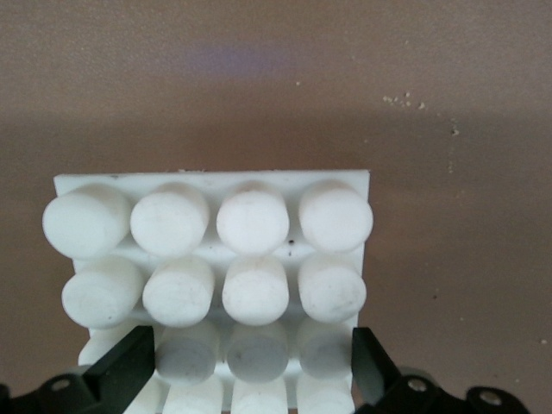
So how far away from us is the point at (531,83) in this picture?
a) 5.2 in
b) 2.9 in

a)

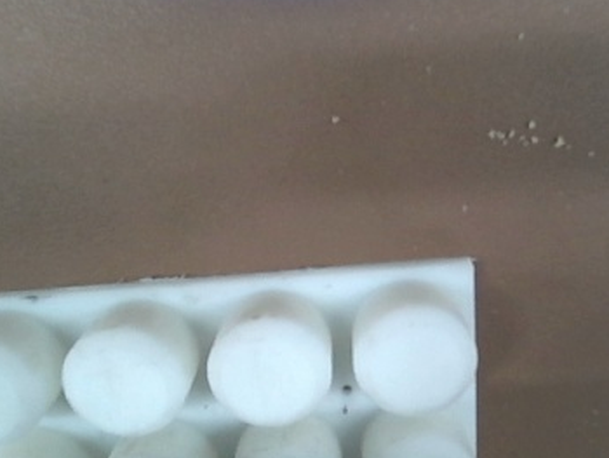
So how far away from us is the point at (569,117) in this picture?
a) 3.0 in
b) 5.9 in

b)

